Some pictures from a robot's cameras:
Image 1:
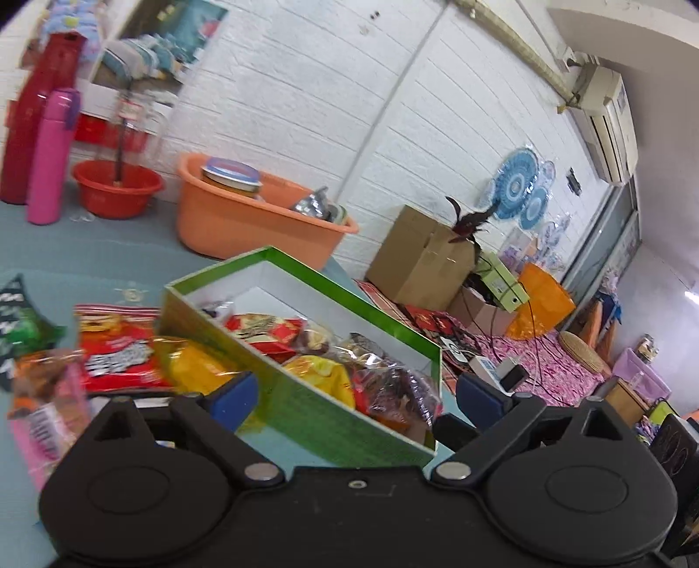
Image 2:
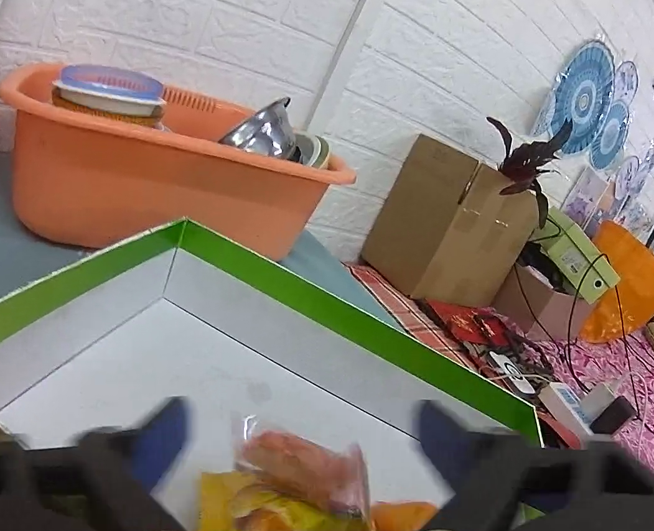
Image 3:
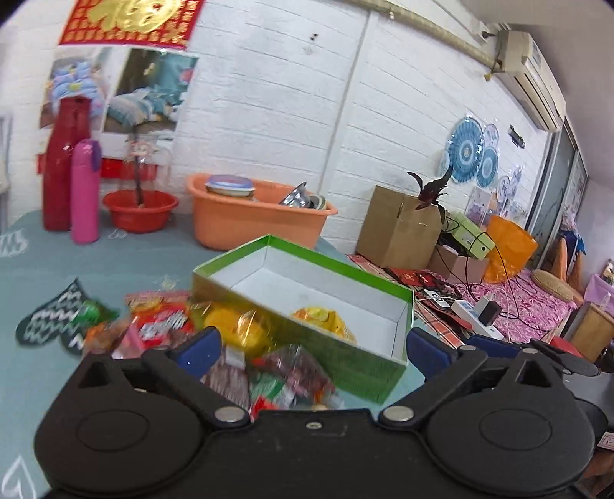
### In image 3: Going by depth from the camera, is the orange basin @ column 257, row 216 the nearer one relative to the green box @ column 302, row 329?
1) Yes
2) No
2) No

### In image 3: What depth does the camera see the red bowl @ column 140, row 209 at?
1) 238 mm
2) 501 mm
2) 501 mm

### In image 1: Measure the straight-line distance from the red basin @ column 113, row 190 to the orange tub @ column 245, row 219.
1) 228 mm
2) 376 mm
1) 228 mm

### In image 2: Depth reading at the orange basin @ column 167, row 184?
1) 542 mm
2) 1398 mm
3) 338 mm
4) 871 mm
3) 338 mm

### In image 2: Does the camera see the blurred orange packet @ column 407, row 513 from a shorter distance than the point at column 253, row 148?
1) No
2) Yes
2) Yes

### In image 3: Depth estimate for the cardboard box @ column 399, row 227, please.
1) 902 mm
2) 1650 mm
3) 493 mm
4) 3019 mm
1) 902 mm

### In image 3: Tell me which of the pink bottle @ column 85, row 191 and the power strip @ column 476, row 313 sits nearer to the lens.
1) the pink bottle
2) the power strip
1) the pink bottle

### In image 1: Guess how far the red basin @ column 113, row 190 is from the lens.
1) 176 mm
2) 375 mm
2) 375 mm

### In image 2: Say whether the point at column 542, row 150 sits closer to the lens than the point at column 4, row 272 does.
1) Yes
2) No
2) No

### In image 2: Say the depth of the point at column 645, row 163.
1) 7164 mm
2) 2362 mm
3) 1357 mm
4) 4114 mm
3) 1357 mm

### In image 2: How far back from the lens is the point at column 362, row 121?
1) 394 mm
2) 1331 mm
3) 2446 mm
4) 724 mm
4) 724 mm

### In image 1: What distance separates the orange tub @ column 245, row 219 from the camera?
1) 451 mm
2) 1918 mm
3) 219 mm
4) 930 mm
1) 451 mm

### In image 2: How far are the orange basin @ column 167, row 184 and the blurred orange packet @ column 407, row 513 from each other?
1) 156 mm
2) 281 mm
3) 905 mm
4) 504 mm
2) 281 mm

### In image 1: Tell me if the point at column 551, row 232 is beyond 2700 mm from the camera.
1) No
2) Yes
1) No

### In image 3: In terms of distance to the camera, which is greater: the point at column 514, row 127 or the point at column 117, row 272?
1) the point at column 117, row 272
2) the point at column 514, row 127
2) the point at column 514, row 127

